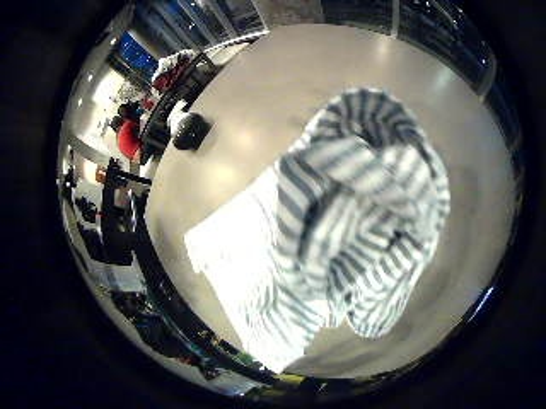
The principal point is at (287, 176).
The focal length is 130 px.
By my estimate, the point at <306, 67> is 9 inches from the camera.
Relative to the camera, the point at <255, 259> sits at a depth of 5 inches.
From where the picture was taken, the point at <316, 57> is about 9 inches away.
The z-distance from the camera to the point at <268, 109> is 8 inches.
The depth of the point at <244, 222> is 6 inches.
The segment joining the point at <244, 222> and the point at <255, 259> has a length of 2 inches.
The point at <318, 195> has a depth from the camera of 3 inches.
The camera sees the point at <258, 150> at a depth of 8 inches.
